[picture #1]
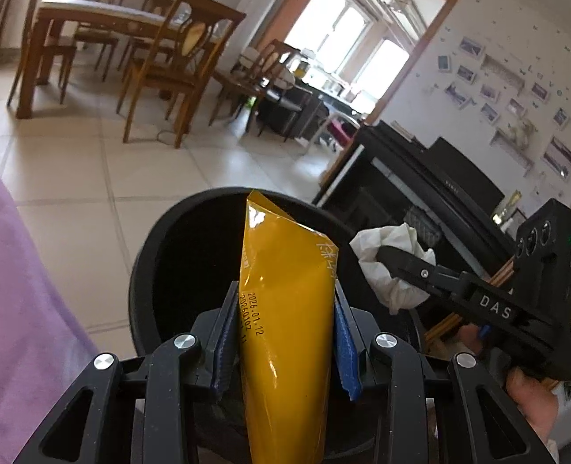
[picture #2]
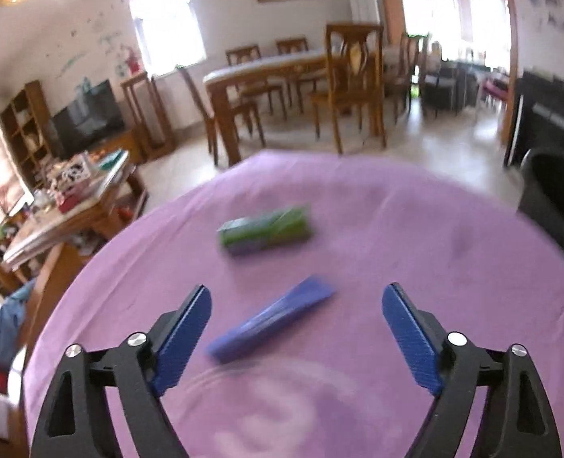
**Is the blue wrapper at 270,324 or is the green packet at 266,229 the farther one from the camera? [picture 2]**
the green packet

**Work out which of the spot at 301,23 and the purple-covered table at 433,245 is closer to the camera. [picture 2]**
the purple-covered table at 433,245

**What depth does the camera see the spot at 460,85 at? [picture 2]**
1.86 metres

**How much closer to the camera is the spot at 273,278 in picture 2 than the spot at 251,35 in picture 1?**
2.26 metres

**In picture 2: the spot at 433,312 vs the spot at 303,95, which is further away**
the spot at 303,95

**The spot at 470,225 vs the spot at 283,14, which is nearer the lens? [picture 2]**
the spot at 470,225

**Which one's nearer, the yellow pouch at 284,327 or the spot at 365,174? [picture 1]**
the yellow pouch at 284,327

